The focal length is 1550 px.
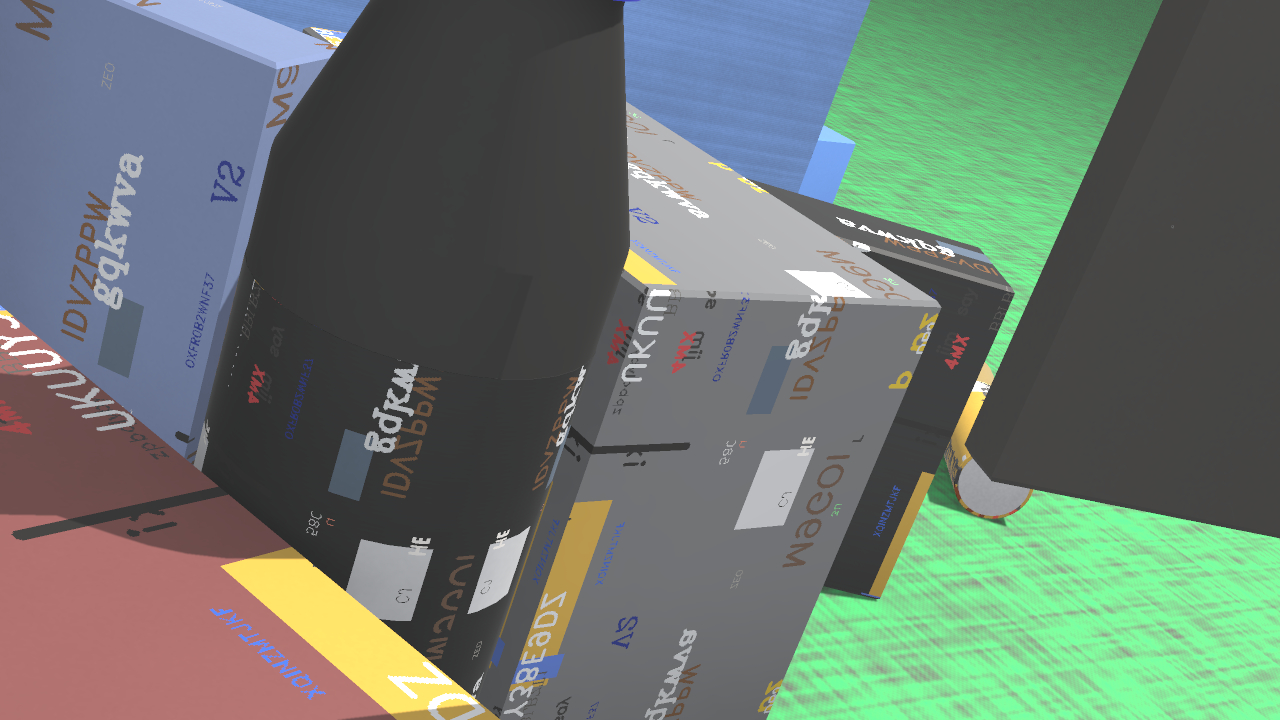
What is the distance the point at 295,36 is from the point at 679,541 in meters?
0.111

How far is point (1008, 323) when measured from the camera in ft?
1.947

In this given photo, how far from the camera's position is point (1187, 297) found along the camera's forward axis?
7.02 inches

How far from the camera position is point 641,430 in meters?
0.228

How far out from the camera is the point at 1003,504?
16.16 inches

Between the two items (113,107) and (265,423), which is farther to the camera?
(113,107)

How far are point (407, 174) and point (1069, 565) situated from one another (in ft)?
0.912

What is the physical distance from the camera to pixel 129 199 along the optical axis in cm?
26.5

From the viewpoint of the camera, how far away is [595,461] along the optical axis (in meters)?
0.226

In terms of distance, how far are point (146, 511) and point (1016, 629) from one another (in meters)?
0.235

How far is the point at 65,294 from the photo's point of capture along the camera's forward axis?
27.4 centimetres

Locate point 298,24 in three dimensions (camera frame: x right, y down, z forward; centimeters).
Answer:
(-8.0, -7.8, 36.1)

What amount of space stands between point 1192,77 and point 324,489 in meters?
0.108

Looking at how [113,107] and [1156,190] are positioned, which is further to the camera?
[113,107]

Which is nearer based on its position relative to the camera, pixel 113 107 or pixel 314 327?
pixel 314 327

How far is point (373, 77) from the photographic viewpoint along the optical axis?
0.175 m

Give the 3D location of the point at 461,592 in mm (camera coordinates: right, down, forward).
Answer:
(-23, 29, 196)

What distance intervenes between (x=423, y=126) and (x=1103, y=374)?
8.3 cm

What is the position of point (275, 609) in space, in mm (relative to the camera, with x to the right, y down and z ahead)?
(-40, 27, 170)

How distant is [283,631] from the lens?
0.547ft
